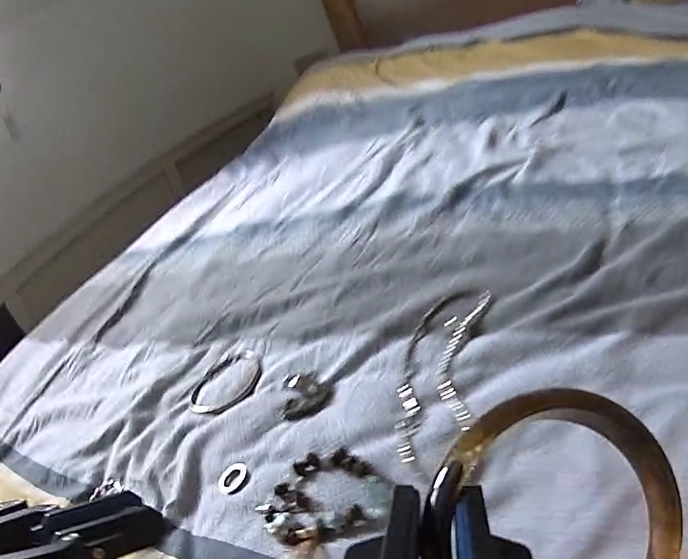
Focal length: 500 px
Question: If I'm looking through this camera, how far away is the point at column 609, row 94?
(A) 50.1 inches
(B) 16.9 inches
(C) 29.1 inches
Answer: C

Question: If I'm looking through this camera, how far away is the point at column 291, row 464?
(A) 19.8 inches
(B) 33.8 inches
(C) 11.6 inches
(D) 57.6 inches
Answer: C

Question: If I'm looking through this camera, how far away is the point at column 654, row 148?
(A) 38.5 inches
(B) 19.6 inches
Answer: B

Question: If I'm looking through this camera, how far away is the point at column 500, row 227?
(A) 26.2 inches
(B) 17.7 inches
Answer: B

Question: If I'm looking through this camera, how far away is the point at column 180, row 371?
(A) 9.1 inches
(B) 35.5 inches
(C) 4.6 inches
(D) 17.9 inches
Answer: D

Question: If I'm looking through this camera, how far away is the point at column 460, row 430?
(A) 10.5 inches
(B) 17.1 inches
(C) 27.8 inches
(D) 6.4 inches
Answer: A

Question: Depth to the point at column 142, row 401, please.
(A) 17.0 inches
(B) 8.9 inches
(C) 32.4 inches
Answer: A

